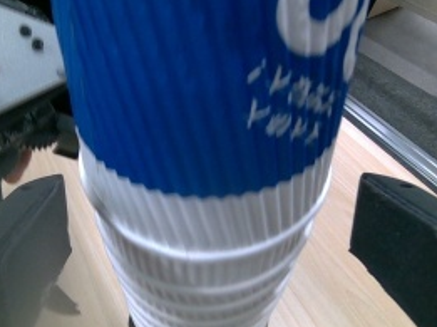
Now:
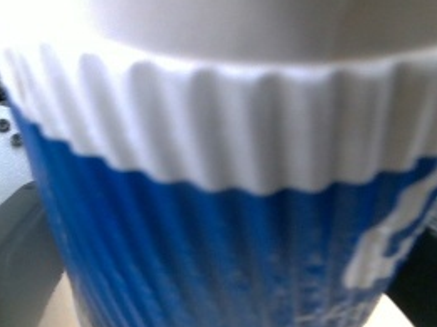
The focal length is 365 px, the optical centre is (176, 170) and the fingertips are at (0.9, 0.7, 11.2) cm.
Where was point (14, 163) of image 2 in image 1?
[33, 64]
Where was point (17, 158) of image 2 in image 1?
[36, 60]
